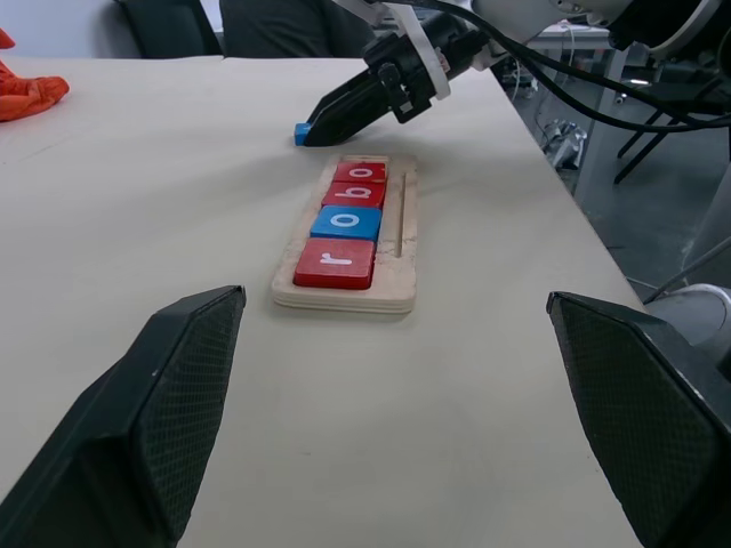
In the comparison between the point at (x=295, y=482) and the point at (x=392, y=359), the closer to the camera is the point at (x=295, y=482).
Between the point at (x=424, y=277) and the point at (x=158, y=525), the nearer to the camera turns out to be the point at (x=158, y=525).
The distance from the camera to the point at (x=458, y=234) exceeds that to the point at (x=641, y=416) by 159 millimeters.
